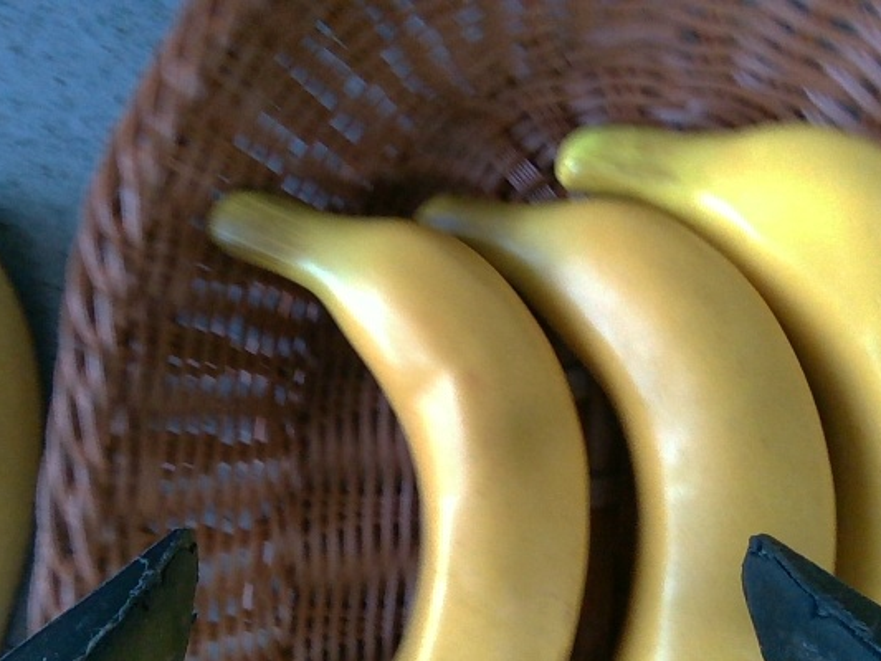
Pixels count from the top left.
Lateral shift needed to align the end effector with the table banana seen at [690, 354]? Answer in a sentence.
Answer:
The lateral offset of the table banana seen at [690, 354] from the gripper fingertips is 4.6 cm right.
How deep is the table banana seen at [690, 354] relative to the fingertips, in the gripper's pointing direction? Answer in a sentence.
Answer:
The approach-axis offset between the TCP and the table banana seen at [690, 354] is 4.1 cm.
